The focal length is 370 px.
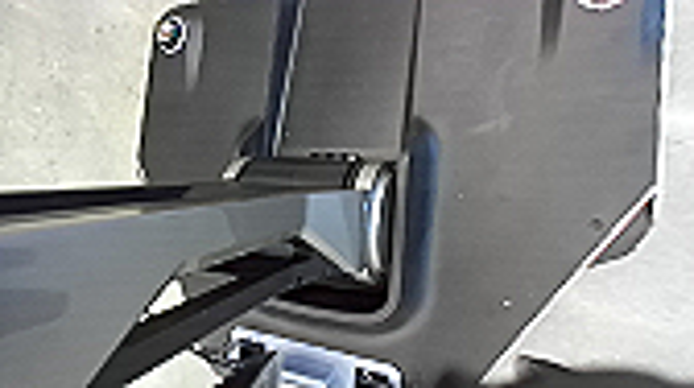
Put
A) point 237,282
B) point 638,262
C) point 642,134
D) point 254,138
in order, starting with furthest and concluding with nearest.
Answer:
point 638,262
point 254,138
point 642,134
point 237,282

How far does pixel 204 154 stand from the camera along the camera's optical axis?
0.522 metres

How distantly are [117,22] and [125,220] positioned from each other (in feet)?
3.450

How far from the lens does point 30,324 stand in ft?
0.373

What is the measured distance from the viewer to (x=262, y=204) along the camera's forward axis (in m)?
0.213

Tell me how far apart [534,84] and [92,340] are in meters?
0.398

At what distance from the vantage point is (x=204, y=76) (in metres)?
0.527

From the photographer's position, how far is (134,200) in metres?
0.221

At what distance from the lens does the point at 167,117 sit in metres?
0.552

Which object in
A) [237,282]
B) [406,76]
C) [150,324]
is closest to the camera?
[150,324]

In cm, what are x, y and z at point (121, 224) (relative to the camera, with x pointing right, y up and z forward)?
(-8.3, -1.2, 13.9)

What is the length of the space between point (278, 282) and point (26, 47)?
1.316 m

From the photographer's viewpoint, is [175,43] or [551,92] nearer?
[551,92]

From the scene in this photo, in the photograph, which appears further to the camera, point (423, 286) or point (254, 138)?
point (254, 138)

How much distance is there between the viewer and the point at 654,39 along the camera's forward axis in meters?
0.335

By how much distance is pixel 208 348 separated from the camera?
0.499 m

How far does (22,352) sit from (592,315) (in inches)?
28.01

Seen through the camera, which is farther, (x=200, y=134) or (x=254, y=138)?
(x=200, y=134)

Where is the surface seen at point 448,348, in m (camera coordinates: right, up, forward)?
(0.102, -0.155, 0.372)

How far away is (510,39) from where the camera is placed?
379 millimetres

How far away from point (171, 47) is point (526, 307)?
1.869 ft

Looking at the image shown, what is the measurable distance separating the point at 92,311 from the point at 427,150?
32.8 cm

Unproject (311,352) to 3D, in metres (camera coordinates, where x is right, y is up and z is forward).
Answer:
(-0.040, -0.185, 0.432)
